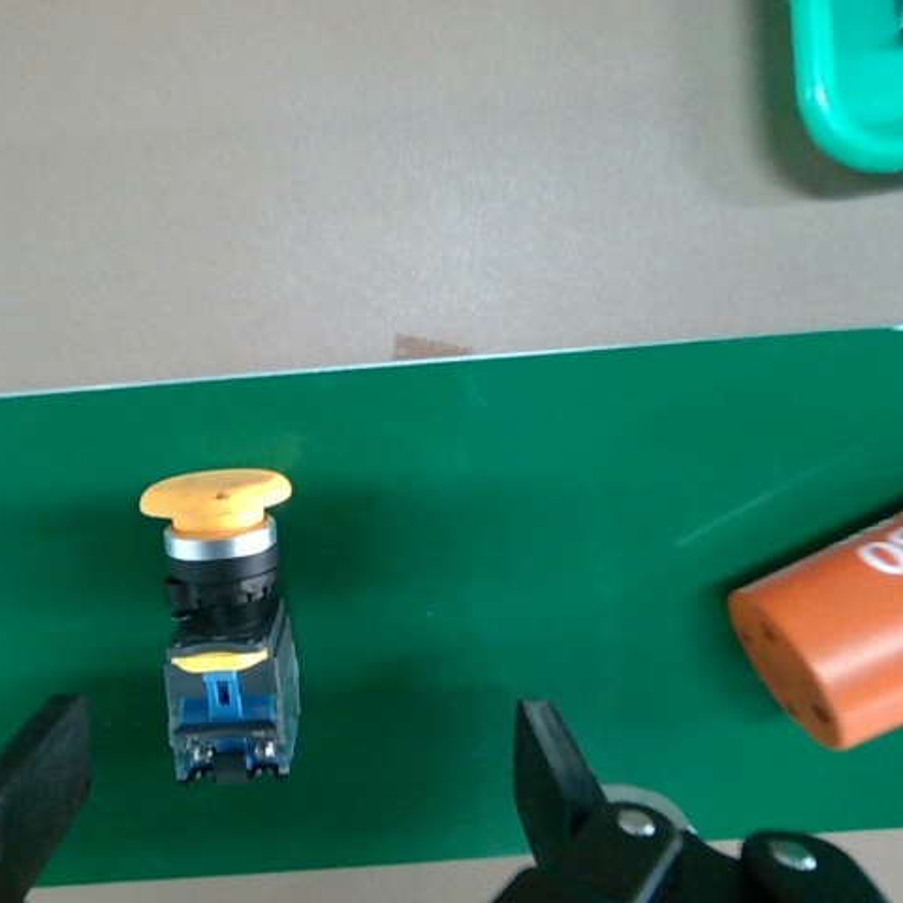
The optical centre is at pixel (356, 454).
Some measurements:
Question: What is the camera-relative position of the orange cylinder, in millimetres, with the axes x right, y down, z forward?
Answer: (122, 44, 180)

